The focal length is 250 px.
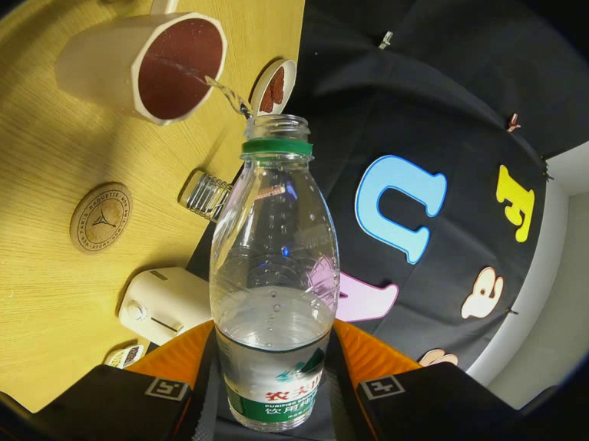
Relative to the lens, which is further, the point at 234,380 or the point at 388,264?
the point at 388,264

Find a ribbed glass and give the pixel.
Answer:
(206, 195)

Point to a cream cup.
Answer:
(146, 65)

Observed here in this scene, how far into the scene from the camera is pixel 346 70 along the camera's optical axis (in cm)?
74.3

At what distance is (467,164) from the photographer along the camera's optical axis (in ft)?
2.47

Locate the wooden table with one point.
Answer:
(8, 161)

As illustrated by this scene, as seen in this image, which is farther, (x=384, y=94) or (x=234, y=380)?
(x=384, y=94)

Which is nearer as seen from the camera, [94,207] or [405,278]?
[94,207]

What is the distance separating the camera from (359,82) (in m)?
0.76

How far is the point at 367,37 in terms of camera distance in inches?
26.92

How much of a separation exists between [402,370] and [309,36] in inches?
42.04

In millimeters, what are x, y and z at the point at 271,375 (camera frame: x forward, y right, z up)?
(94, -9, -81)

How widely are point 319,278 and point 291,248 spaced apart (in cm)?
1.9

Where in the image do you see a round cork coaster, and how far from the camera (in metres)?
[100, 217], 0.202 metres

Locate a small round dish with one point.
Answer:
(274, 87)

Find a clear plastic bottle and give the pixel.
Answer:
(272, 261)

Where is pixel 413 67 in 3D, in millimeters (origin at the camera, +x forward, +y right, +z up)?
(715, 476, 667)

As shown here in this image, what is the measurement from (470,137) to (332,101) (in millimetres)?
578

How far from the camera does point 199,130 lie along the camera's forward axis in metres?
0.35

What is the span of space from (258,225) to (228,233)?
0.01 meters

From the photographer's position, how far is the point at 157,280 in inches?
12.87

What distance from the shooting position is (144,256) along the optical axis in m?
0.33

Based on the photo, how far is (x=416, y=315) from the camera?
70.6 cm
